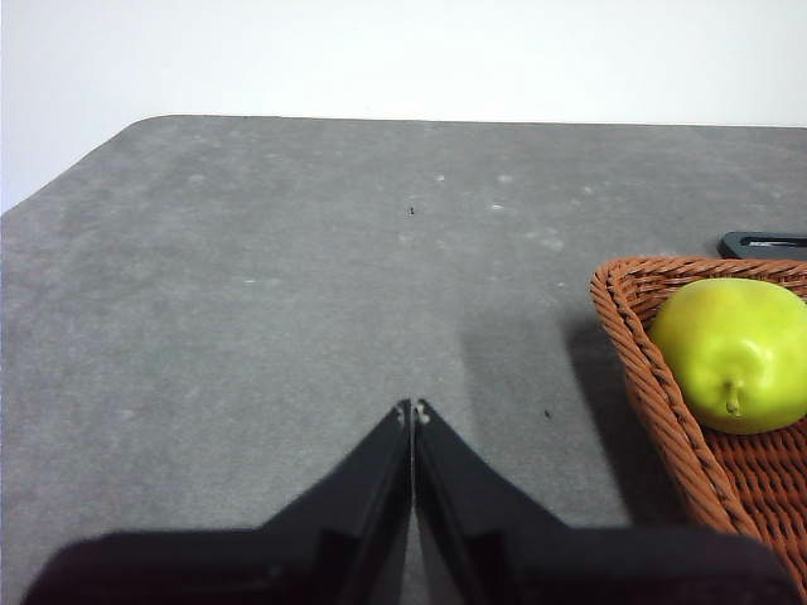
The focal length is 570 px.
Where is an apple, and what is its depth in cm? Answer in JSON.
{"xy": [729, 334], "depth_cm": 23.5}
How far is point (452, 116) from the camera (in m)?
0.723
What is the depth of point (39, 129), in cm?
72.2
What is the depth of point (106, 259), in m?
0.423
